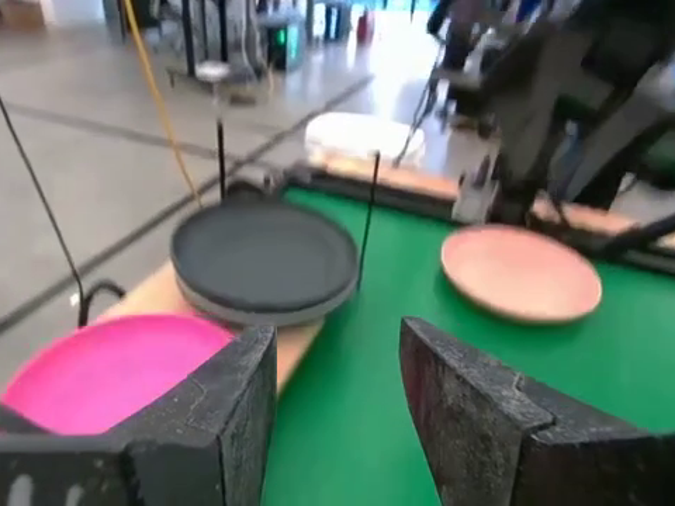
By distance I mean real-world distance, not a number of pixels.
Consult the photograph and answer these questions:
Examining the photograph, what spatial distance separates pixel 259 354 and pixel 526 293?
1.897 ft

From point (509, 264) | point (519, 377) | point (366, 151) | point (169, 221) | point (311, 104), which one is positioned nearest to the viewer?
point (519, 377)

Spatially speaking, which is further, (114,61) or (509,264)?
(114,61)

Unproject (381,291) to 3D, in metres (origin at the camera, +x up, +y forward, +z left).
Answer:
(-0.050, 0.594, -0.056)

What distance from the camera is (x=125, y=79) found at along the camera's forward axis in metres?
4.197

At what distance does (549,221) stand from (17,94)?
4.455 m

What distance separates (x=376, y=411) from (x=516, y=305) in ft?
0.781

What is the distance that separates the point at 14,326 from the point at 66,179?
1.234m

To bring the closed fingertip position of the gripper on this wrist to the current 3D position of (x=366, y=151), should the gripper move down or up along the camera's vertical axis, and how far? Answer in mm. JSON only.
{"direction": "up", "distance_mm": 351}

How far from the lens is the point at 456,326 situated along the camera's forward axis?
0.549 m

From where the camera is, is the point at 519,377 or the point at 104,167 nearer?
the point at 519,377

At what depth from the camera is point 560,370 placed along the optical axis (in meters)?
0.506

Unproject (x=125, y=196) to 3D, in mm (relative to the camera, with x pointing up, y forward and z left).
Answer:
(316, 2438, 1176)

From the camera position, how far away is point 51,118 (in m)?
3.290

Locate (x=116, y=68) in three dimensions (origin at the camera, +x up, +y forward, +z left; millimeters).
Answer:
(1892, 4480, 2267)

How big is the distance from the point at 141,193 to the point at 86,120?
133.6 cm

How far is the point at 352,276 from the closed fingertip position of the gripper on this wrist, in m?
0.348

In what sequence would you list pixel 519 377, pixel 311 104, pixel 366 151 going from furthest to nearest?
1. pixel 311 104
2. pixel 366 151
3. pixel 519 377

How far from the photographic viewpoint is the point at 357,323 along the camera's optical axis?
0.541 metres

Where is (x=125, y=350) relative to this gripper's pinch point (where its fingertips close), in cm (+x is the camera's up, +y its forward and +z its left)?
(-6.8, 28.3, 19.2)

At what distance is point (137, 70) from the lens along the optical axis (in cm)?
447.7

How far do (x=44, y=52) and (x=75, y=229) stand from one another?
388.0 cm

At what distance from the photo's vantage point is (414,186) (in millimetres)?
823

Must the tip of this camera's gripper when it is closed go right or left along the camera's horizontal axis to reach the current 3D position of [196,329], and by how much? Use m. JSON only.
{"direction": "left", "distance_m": 0.134}

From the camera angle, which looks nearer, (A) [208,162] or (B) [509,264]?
(B) [509,264]

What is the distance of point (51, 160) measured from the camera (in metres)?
2.722

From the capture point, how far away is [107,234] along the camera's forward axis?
2137mm
